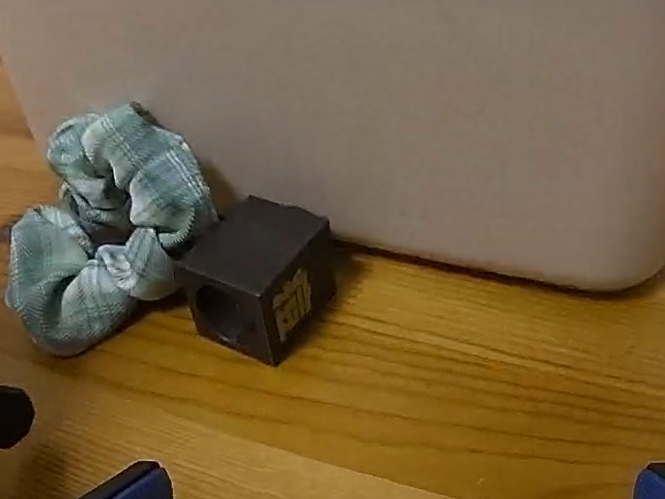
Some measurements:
> Which side of the image would the small dark box @ (255,278) move toward on its way to the scrunchie, the left or the right?
1) right
2) left
2
> Is the small dark box @ (255,278) more than 100 mm in width?
1) No
2) Yes
1
